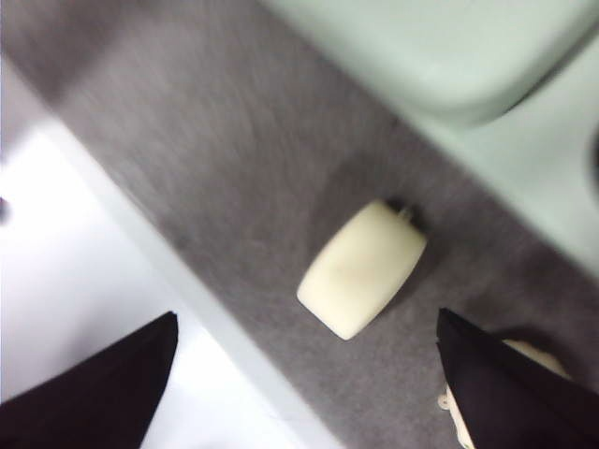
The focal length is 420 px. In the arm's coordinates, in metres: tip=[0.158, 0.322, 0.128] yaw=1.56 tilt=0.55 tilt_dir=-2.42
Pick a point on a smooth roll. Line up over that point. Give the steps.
Smooth roll: at (362, 269)
Where the gripper would land: (360, 298)
Gap right in the picture ≈ 0.001 m
Gap up in the picture ≈ 0.012 m
Picture right, in the arm's axes = (cos(yaw), sin(yaw)) = (cos(1.56), sin(1.56)) = (0.011, 1.000)
Picture up, in the arm's axes = (-sin(yaw), cos(yaw)) = (-1.000, 0.011)
Move = gap right × picture right + gap up × picture up = 0.001 × (0.011, 1.000) + 0.012 × (-1.000, 0.011) = (-0.012, 0.001) m
Target = tip + move = (0.158, 0.322) + (-0.012, 0.001) = (0.146, 0.323) m
Length of the move = √((-0.012)² + 0.001²) = 0.012 m
Lined up already (within 0.02 m)? 0.012 < 0.02, so yes
